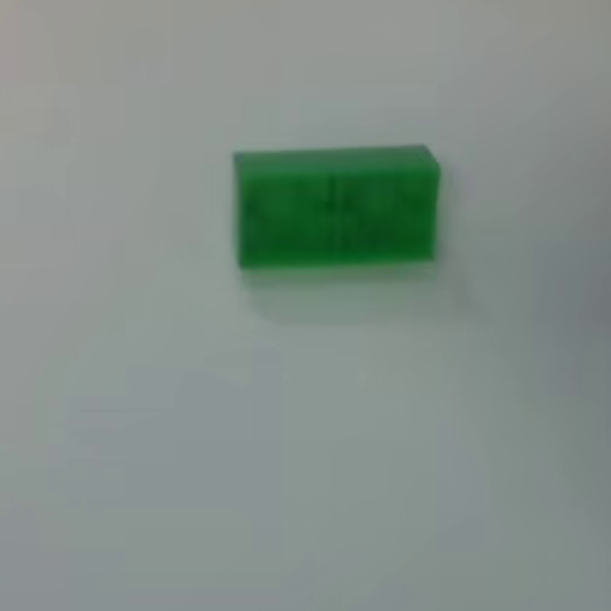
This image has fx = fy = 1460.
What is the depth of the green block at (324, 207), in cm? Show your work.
True size ≈ 3.1 cm
Opposite edges: (239, 211), (437, 203)
Apparent size = sqrt((437 - 239)^2 + (211 - 203)^2) = 198 px
Depth = focal length * true size / apparent size = 1460 * 3.1 / 198 = 22.9 cm
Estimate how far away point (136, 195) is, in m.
0.23
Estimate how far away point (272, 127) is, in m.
0.24
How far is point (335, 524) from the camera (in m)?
0.22
